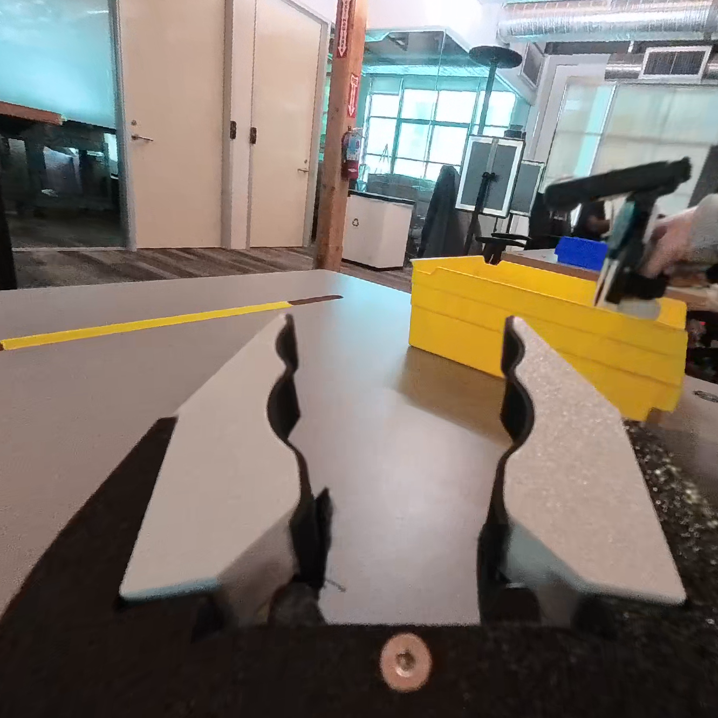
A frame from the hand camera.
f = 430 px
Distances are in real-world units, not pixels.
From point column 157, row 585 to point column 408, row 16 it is 5.587 m.
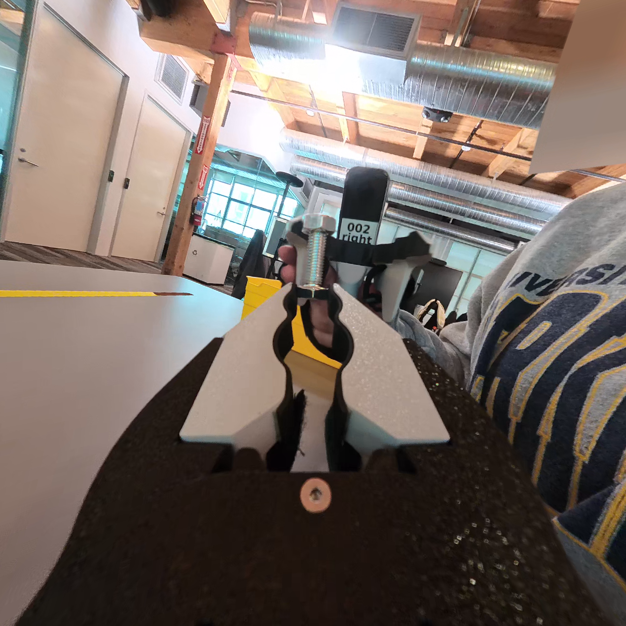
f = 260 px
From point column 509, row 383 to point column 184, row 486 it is 0.233 m.
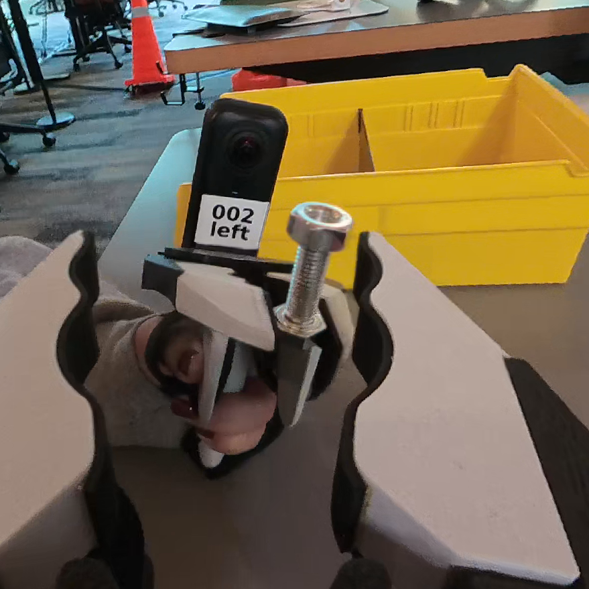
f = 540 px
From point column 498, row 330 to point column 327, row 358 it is 0.233 m.
